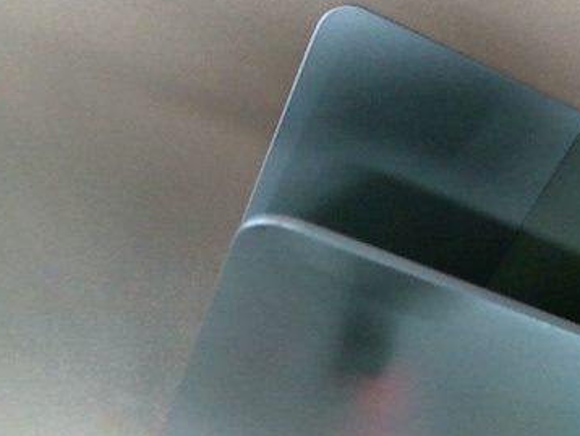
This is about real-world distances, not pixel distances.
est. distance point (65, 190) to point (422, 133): 118 millimeters.
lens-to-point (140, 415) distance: 263 millimeters.
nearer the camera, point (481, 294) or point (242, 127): Point (481, 294).
